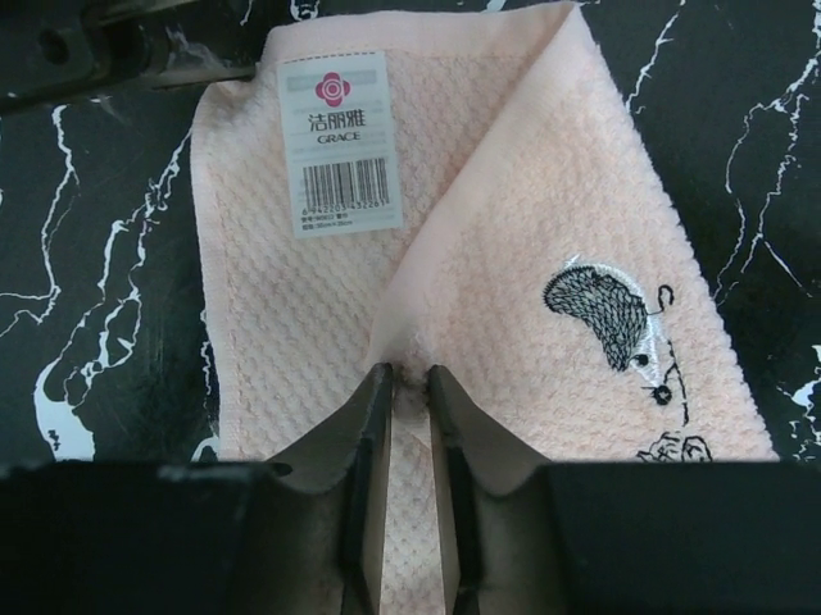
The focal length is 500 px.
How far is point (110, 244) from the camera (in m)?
0.156
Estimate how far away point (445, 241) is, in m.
0.150
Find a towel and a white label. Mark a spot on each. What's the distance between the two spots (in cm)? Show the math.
Towel: at (536, 272), depth ≈ 14.9 cm
White label: at (335, 99), depth ≈ 15.0 cm
Gap across the image ≈ 7.9 cm
Depth gap = 15.0 − 14.9 = 0.1 cm
Straight-line distance = √(gap across the image² + depth gap²) = √(7.9² + 0.1²) = 7.9 cm
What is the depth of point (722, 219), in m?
0.152
